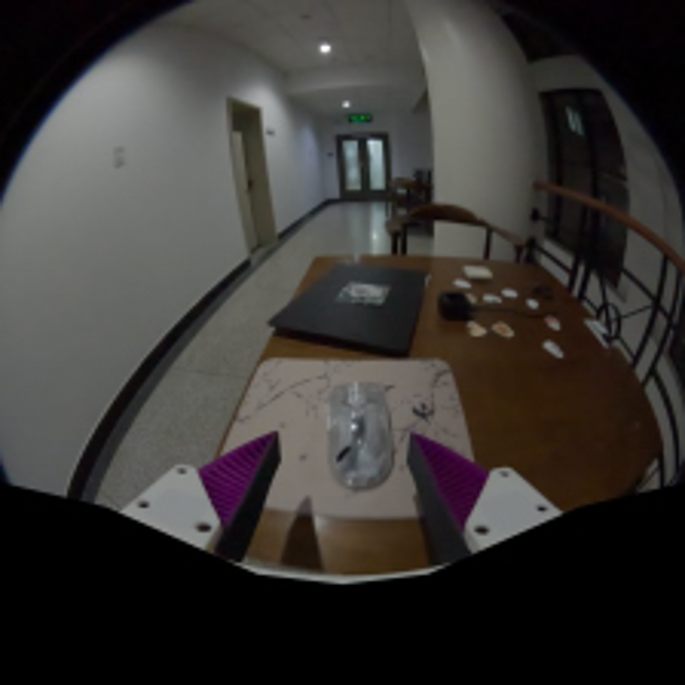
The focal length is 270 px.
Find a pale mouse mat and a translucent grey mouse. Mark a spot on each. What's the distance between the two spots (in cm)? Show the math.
Pale mouse mat: at (292, 399), depth: about 31.7 cm
Translucent grey mouse: at (362, 435), depth: about 23.8 cm
Difference in the image plane: about 8.2 cm
Depth difference = 31.7 - 23.8 = 7.9 cm
Total distance = sqrt(difference in the image plane^2 + depth difference^2) = sqrt(8.2^2 + 7.9^2) = 11.4 cm
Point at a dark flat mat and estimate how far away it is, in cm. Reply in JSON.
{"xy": [359, 301], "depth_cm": 48.1}
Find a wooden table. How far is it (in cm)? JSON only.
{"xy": [536, 414], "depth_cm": 25.7}
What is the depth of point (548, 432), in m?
0.231
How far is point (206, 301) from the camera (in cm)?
217.7
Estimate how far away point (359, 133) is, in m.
5.185
